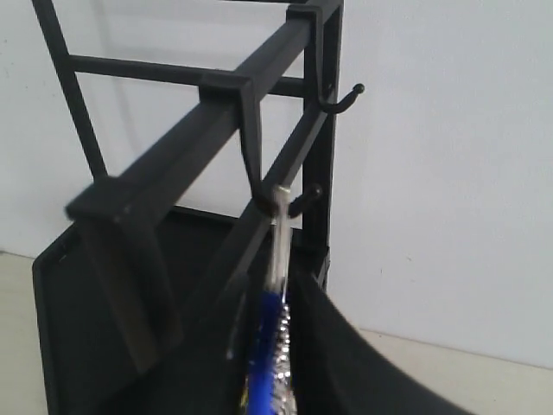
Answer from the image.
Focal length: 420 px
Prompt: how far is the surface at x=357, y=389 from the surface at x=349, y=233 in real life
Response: 37.8 cm

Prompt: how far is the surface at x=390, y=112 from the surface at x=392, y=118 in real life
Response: 0.6 cm

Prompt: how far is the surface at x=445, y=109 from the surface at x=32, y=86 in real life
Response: 39.7 cm

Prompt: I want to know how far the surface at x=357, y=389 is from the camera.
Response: 6.5 cm

